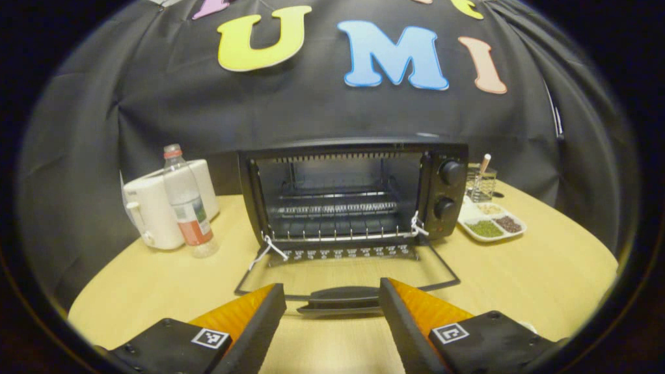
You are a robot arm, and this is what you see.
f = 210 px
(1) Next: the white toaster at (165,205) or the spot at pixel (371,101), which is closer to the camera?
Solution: The white toaster at (165,205).
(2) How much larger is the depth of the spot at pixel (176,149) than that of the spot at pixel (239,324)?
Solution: 20.7 cm.
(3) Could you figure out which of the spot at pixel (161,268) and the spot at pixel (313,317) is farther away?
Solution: The spot at pixel (161,268).
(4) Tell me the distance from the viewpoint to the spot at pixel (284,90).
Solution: 57.8 cm.
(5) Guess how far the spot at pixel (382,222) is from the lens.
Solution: 40.1 cm.
